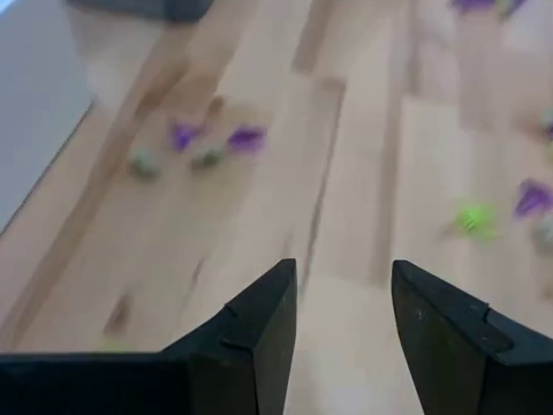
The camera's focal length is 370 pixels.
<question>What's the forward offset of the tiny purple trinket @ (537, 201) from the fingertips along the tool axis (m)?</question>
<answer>0.136</answer>
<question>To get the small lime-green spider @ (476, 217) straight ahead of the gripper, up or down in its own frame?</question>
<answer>down</answer>
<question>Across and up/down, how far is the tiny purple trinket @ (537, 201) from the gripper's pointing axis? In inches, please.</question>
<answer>right 5.4, down 0.9</answer>
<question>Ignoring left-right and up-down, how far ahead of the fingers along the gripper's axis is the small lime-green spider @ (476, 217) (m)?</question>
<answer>0.119</answer>
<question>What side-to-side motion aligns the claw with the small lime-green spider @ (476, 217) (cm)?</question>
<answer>right 9.1</answer>
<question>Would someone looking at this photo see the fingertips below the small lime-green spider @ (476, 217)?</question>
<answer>yes</answer>
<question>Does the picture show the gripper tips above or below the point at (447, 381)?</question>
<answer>above</answer>
